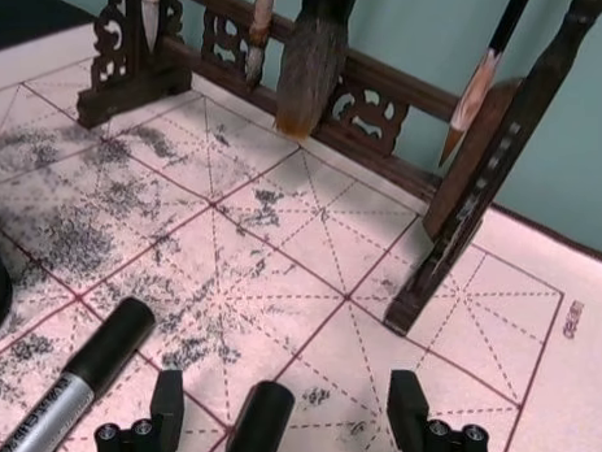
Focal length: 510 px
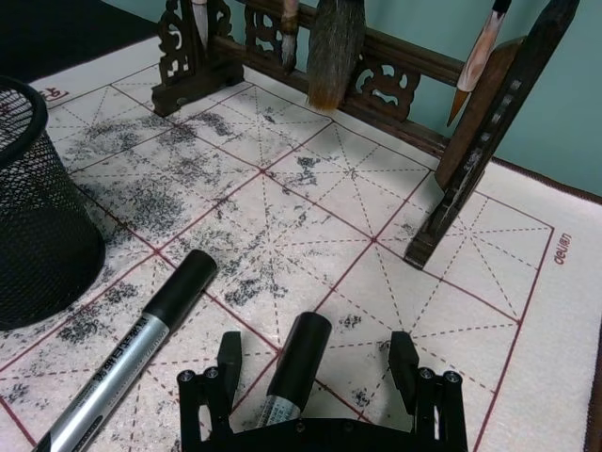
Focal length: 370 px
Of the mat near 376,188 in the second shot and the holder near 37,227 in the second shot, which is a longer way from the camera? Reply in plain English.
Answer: Seen from the camera, of the mat near 376,188 in the second shot and the holder near 37,227 in the second shot the further one is the mat.
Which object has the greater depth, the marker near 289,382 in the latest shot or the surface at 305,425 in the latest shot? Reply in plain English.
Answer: Comparing the marker near 289,382 in the latest shot with the surface at 305,425 in the latest shot, the object at greater depth is the marker near 289,382 in the latest shot.
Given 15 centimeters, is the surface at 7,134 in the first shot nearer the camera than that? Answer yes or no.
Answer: no
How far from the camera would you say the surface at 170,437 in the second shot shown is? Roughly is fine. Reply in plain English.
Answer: The camera depth at the surface at 170,437 in the second shot shown is 16 centimeters.
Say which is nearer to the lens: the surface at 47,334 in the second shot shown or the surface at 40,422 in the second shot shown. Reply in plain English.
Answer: In the depth comparison of the surface at 47,334 in the second shot shown and the surface at 40,422 in the second shot shown, the closer one is the surface at 40,422 in the second shot shown.
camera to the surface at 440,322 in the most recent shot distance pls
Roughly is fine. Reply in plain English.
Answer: From the lens, the surface at 440,322 in the most recent shot is about 21 centimeters away.
